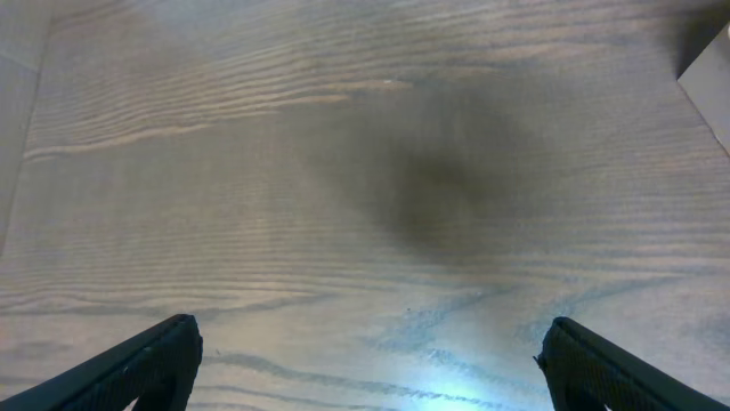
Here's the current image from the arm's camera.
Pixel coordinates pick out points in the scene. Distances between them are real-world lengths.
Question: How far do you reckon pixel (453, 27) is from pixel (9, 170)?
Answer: 56.6cm.

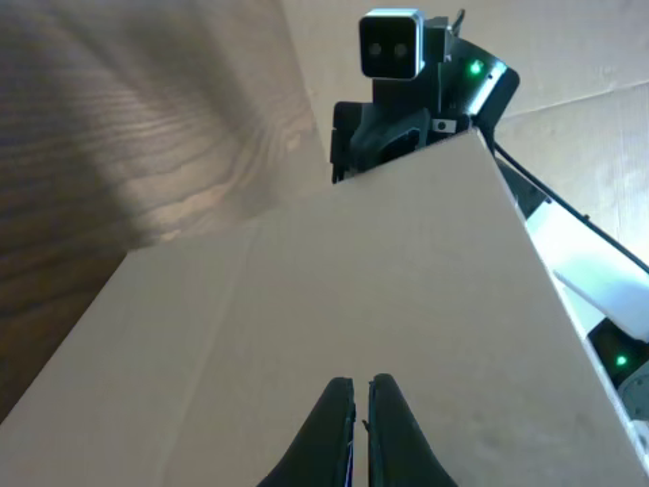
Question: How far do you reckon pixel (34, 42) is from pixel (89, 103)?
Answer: 4.5cm.

